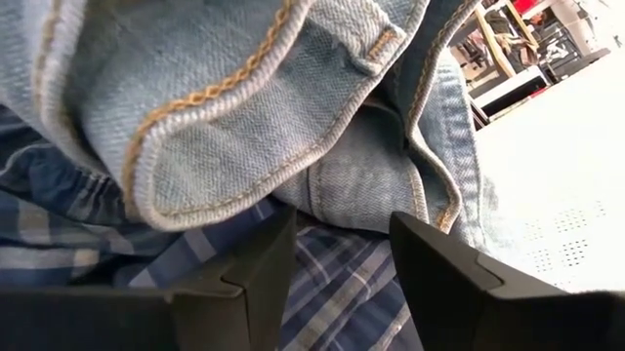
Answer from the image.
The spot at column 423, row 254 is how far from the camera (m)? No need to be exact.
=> 0.08
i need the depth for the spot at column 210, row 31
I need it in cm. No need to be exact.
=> 6
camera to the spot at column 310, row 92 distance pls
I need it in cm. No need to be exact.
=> 8
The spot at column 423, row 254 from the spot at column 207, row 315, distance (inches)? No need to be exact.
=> 2
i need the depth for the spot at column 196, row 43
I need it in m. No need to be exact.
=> 0.06
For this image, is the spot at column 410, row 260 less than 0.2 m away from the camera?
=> yes
